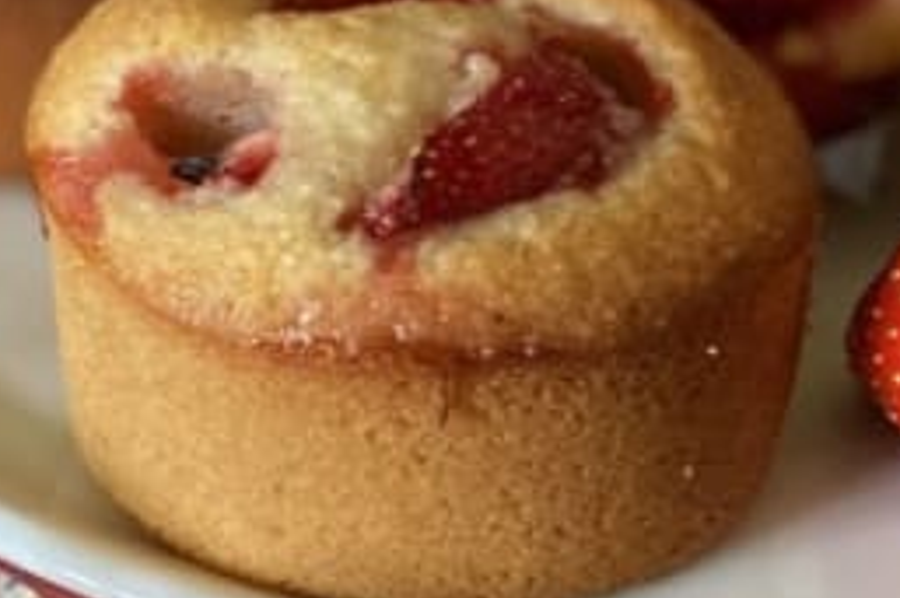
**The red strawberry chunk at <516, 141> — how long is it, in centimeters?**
2.9 centimeters

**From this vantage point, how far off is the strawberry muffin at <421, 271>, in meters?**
0.378 meters

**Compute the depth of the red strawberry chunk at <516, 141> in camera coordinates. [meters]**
0.388 meters

